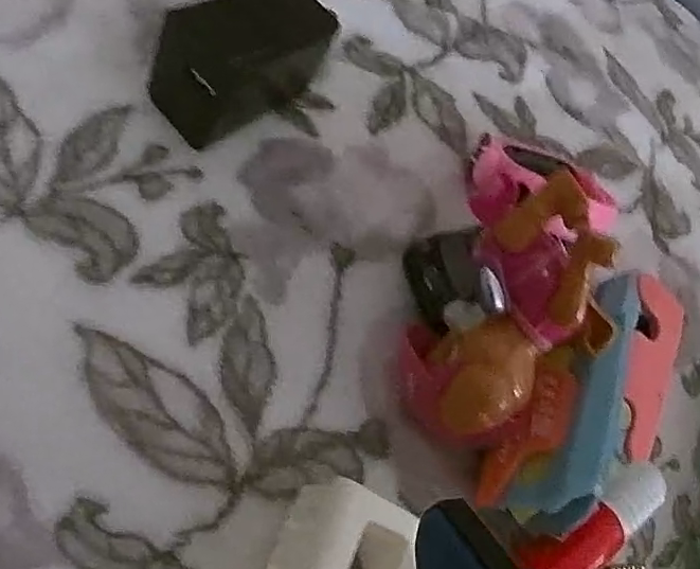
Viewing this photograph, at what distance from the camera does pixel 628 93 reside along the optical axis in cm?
30.8

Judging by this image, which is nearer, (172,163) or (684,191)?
(172,163)

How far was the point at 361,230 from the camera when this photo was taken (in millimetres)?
212

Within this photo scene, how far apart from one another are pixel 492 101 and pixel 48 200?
18.0 cm

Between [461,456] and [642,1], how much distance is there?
12.98 inches

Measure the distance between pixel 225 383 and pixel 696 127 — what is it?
0.305 metres

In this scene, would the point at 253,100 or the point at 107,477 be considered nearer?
the point at 107,477

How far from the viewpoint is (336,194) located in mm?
214

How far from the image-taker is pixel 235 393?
17.6cm

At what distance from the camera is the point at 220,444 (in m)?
0.169

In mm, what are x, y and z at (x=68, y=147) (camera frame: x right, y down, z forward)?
(-85, -43, 184)

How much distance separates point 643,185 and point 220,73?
0.206 m

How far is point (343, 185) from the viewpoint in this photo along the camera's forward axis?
21.6 centimetres

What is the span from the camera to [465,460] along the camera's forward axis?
197 millimetres

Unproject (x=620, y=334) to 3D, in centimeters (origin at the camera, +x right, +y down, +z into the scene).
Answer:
(8.6, 1.4, 19.1)

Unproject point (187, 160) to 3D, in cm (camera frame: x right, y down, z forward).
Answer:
(-5.0, -3.9, 19.8)

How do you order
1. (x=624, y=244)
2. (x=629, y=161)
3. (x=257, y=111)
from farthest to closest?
(x=629, y=161), (x=624, y=244), (x=257, y=111)

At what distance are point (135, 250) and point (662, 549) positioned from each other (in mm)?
221

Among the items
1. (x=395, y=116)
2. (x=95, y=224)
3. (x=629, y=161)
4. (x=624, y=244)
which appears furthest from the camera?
(x=629, y=161)

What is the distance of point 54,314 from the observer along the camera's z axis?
164mm

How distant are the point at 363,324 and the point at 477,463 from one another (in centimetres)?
5.7

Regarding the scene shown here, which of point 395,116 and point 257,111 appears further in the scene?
point 395,116

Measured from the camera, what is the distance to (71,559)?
0.468 feet
